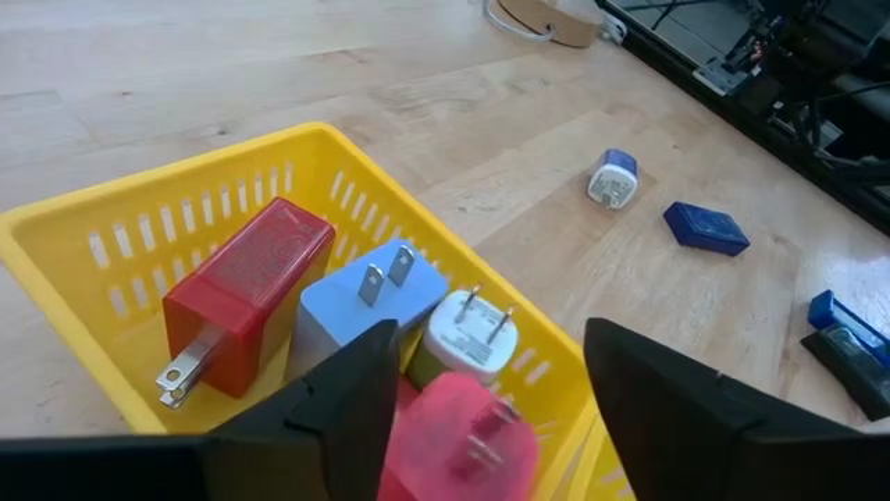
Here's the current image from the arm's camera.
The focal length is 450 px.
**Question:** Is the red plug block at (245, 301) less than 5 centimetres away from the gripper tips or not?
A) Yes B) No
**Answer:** B

